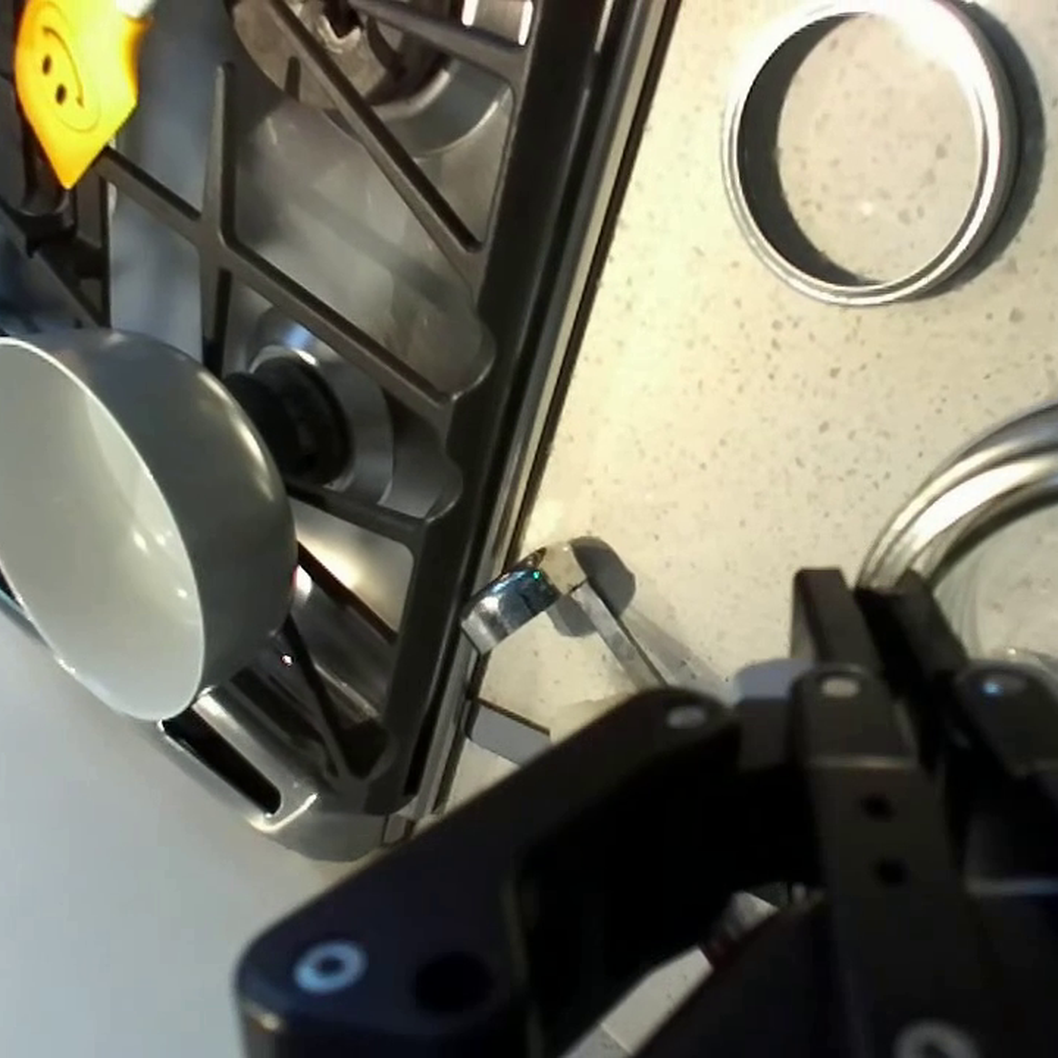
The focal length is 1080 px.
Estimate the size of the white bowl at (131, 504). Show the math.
Actual span ~ 15.7 cm
Opposite edges: (36, 336), (227, 677)
Apparent span = sqrt((227 - 36)**2 + (677 - 336)**2) = 391 px
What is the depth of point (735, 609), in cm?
41.9
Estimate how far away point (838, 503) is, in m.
0.372
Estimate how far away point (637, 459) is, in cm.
41.6
